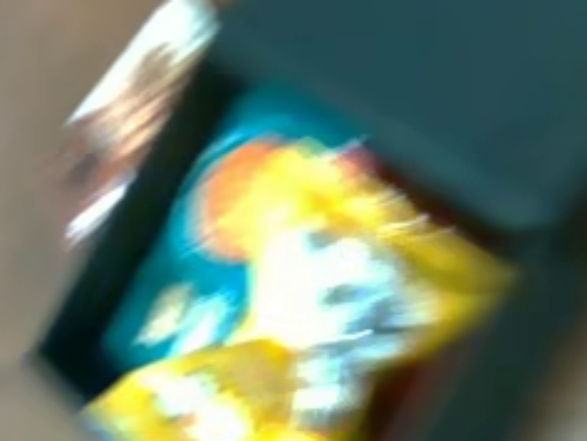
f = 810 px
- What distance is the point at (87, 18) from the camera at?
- 582 mm
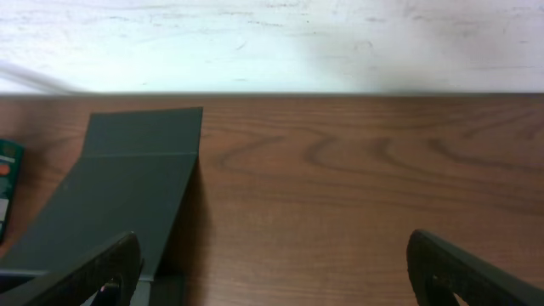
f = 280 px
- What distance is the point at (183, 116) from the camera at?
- 440 mm
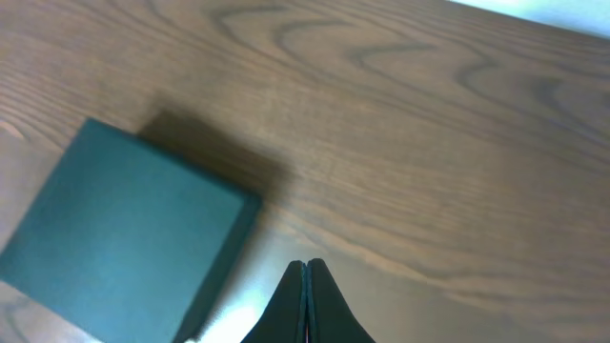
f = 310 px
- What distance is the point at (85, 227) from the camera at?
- 316 mm
